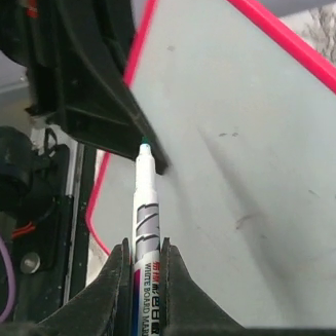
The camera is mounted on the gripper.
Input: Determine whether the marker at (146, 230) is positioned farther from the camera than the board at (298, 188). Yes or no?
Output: no
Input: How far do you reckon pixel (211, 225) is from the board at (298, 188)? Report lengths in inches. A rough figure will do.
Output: 3 inches
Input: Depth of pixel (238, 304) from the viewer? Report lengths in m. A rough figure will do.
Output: 0.26 meters
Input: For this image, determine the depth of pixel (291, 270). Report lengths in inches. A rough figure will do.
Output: 8 inches
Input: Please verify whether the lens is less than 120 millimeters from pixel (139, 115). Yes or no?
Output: no
